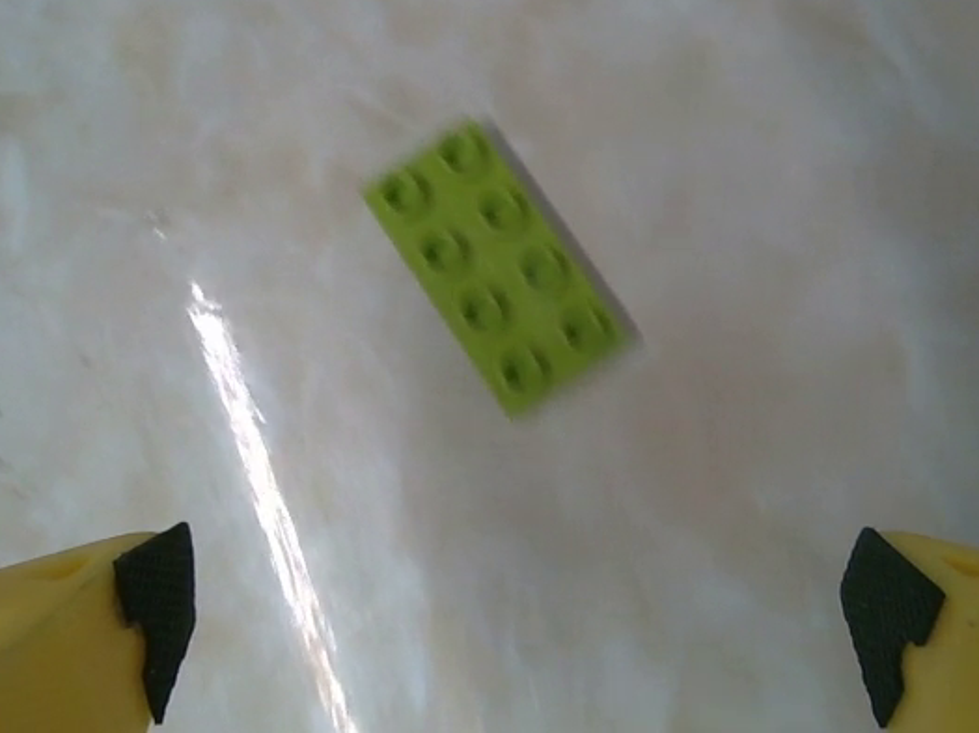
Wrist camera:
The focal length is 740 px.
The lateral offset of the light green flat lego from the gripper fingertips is 0.3 centimetres left.
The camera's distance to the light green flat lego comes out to 16.6 centimetres.
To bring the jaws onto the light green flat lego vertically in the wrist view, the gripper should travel 0.5 centimetres up.
